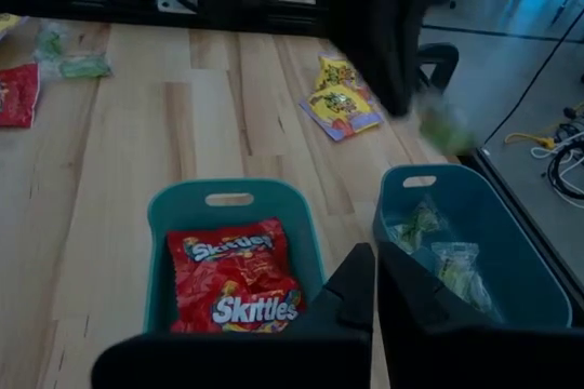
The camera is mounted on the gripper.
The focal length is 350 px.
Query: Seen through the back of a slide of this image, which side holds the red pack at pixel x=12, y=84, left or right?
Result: right
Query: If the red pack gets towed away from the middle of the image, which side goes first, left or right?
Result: left
